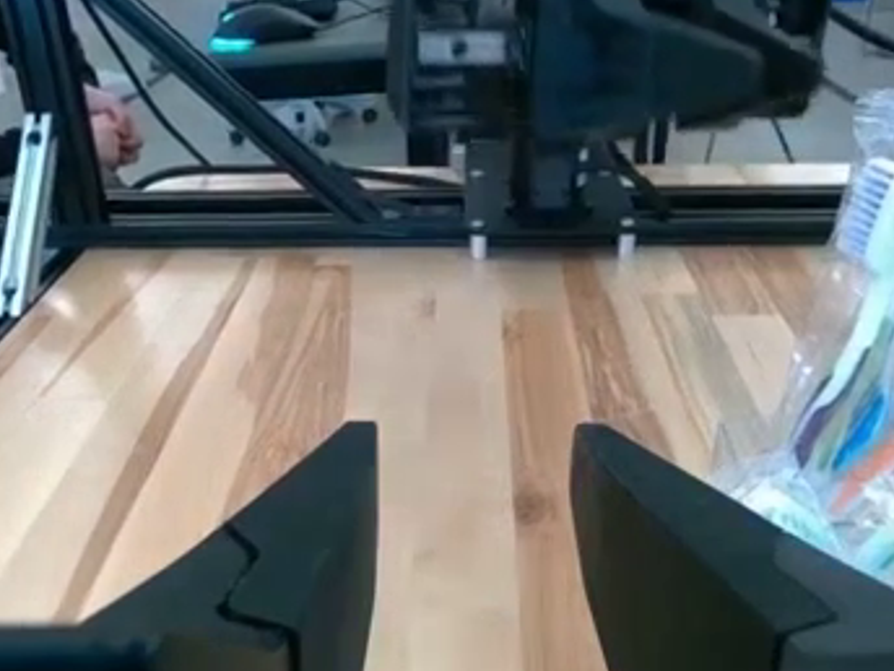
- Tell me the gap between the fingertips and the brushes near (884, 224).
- ~20 centimeters
